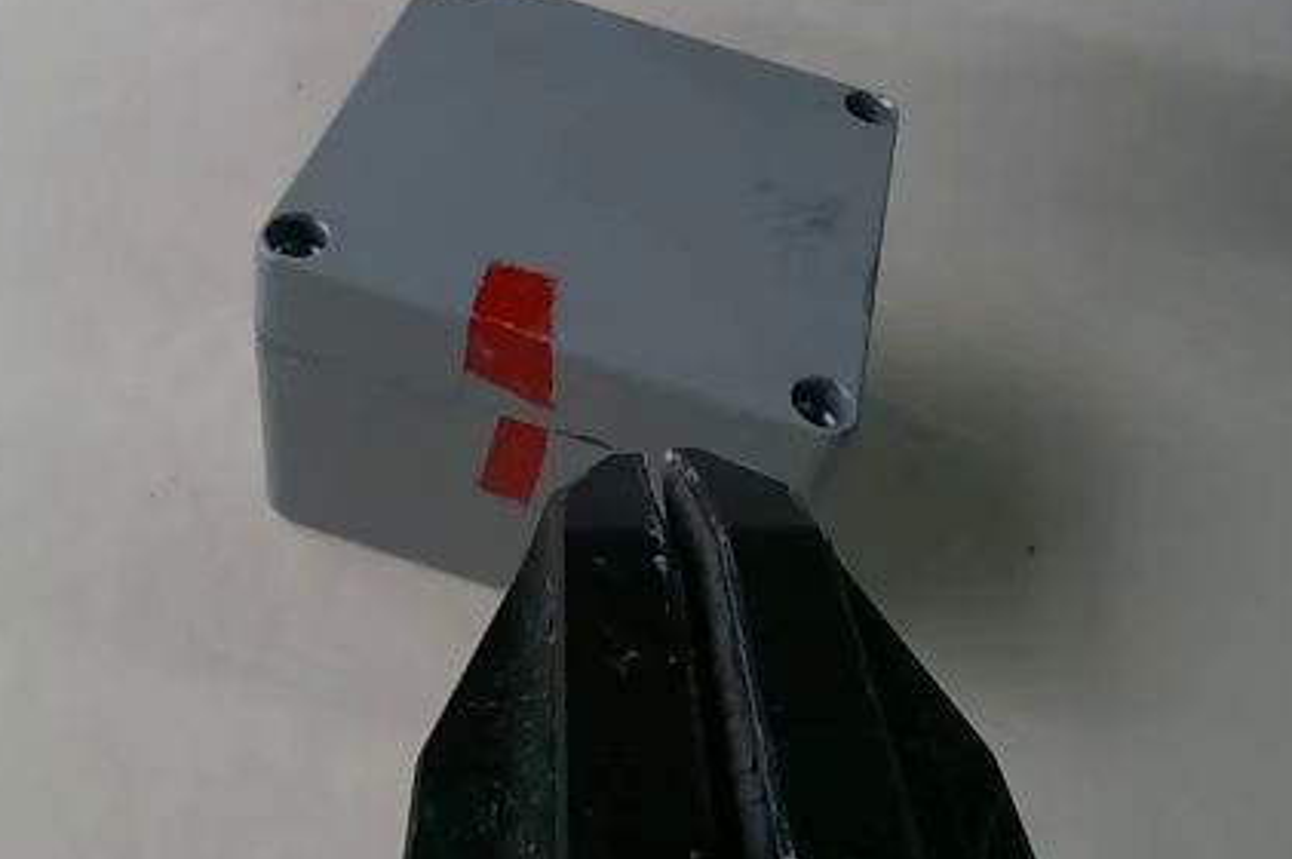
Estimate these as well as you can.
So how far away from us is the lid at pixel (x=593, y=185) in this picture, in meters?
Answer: 0.165 m
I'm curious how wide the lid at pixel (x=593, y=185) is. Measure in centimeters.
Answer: 7.5 cm
